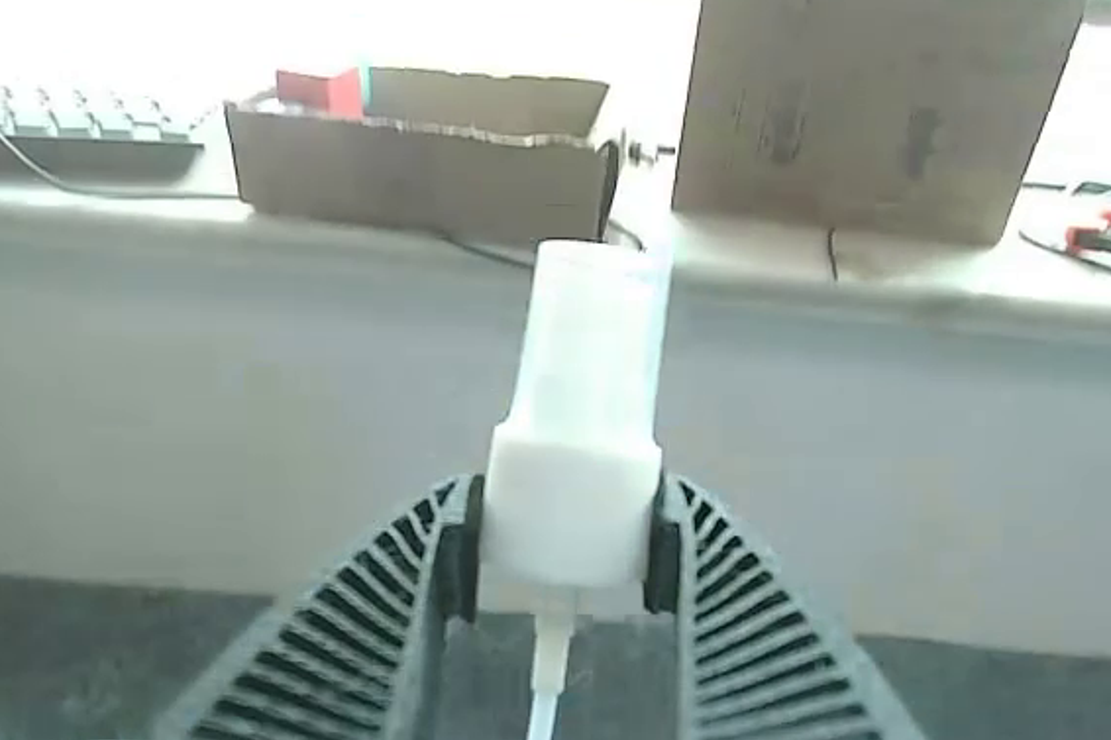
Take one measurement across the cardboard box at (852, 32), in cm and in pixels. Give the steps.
True size ≈ 17.8 cm
Edges: (700, 16), (1067, 56)
Apparent size = √((1067 - 700)² + (56 - 16)²) = 369 px
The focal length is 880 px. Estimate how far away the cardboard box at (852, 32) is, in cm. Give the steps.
Distance = focal length · true size / apparent size = 880 · 17.8 / 369 = 42.4 cm
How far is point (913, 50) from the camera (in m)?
0.43
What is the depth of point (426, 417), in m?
0.51
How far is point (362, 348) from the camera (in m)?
0.49
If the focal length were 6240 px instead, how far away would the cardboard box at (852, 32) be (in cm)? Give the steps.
Distance = focal length · true size / apparent size = 6240 · 17.8 / 369 = 301.0 cm
